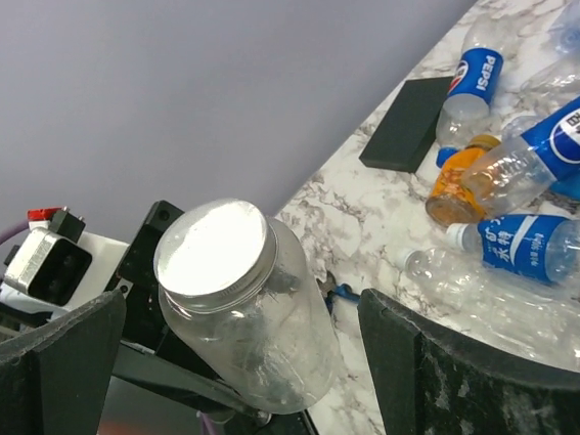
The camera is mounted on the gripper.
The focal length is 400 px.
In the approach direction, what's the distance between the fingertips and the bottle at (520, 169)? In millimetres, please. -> Roughly 219 mm ahead of the tips.
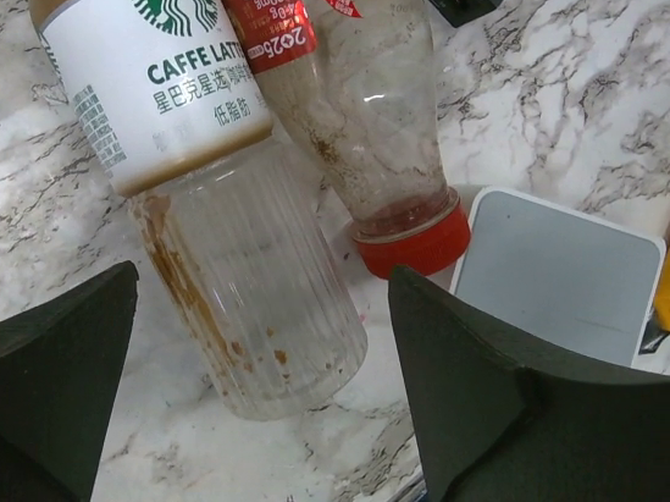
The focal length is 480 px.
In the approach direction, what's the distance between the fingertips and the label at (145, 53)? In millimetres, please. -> Roughly 24 mm ahead of the tips.
